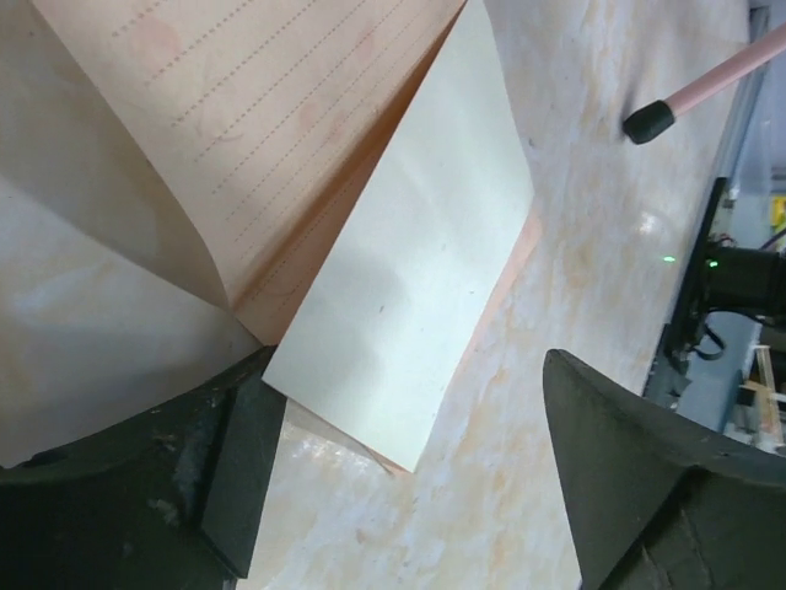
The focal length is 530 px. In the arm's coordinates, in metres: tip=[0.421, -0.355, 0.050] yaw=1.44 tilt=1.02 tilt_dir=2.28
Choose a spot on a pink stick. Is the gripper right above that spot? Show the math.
Pink stick: at (775, 46)
Where the gripper would land: (358, 349)
Error right in the picture ≈ 0.272 m
Error up in the picture ≈ 0.133 m
Picture right, in the arm's axes = (cos(yaw), sin(yaw)) = (cos(1.44), sin(1.44)) = (0.130, 0.991)
Picture up, in the arm's axes = (-sin(yaw), cos(yaw)) = (-0.991, 0.130)
Move = error right * picture right + error up * picture up = 0.272 * (0.130, 0.991) + 0.133 * (-0.991, 0.130) = (-0.096, 0.287) m
Goal = tip + move = (0.421, -0.355) + (-0.096, 0.287) = (0.325, -0.068) m
Length of the move = sqrt((-0.096)^2 + 0.287^2) = 0.303 m
Lined up (within 0.02 m)? 0.303 >= 0.02, so no
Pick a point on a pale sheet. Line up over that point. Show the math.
Pale sheet: at (381, 328)
Where the gripper would land: (358, 349)
Error right in the picture ≈ 0.010 m
Error up in the picture ≈ 0.005 m
Picture right, in the arm's axes = (cos(yaw), sin(yaw)) = (cos(1.44), sin(1.44)) = (0.130, 0.991)
Picture up, in the arm's axes = (-sin(yaw), cos(yaw)) = (-0.991, 0.130)
Move = error right * picture right + error up * picture up = 0.010 * (0.130, 0.991) + 0.005 * (-0.991, 0.130) = (-0.004, 0.011) m
Goal = tip + move = (0.421, -0.355) + (-0.004, 0.011) = (0.417, -0.344) m
Length of the move = sqrt((-0.004)^2 + 0.011^2) = 0.012 m
Already lined up (within 0.02 m)? 0.012 < 0.02, so yes
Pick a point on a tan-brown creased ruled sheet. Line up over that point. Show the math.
Tan-brown creased ruled sheet: at (247, 85)
Where the gripper would land: (358, 349)
Error right in the picture ≈ -0.030 m
Error up in the picture ≈ 0.074 m
Picture right, in the arm's axes = (cos(yaw), sin(yaw)) = (cos(1.44), sin(1.44)) = (0.130, 0.991)
Picture up, in the arm's axes = (-sin(yaw), cos(yaw)) = (-0.991, 0.130)
Move = error right * picture right + error up * picture up = -0.030 * (0.130, 0.991) + 0.074 * (-0.991, 0.130) = (-0.077, -0.020) m
Goal = tip + move = (0.421, -0.355) + (-0.077, -0.020) = (0.344, -0.375) m
Length of the move = sqrt((-0.077)^2 + (-0.020)^2) = 0.080 m
Already lined up (within 0.02 m)? 0.080 >= 0.02, so no
